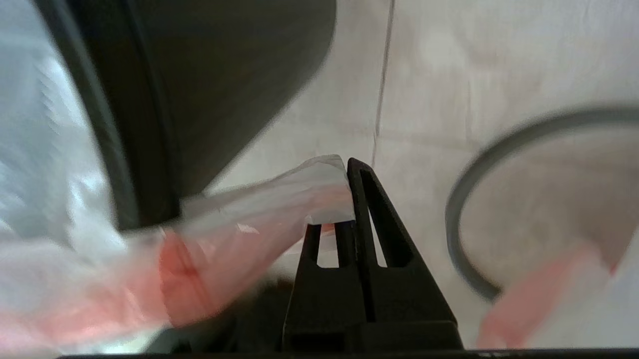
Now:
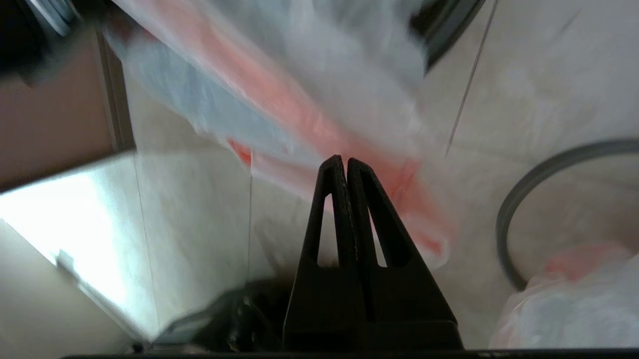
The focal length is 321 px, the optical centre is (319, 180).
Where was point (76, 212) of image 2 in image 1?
out of view
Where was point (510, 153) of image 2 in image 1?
[448, 139]
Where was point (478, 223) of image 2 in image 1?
[424, 223]
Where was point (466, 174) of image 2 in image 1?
[402, 169]
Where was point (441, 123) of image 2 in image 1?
[361, 112]
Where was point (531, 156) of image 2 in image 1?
[474, 141]
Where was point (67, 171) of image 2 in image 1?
out of view
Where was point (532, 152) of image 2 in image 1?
[474, 136]
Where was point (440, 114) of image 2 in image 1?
[358, 100]
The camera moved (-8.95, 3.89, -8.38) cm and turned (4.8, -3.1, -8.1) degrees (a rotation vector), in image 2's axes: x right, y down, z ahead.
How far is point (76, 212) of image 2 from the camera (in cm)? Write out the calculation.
In image 1: out of view, so can't triangulate
Depth by eye ≈ 91.8 cm
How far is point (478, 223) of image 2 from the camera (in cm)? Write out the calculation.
In image 1: (424, 223)
Lens distortion: small
With the camera's turn undone = (424, 223) rotated by (-4.8, 3.1, 8.1) degrees = (436, 268)
Disparity in y = 268 − 223 = 45 px
Pixels from centre = 268 − 180 = 88 px
Depth = (focal length × move down − pixels from centre × move ahead) / disparity = (321 × 3.89 − 88 × (-8.38)) / 45 = (1248.69 − (-737.44)) / 45 = 1986.13 / 45 = 44.1 cm
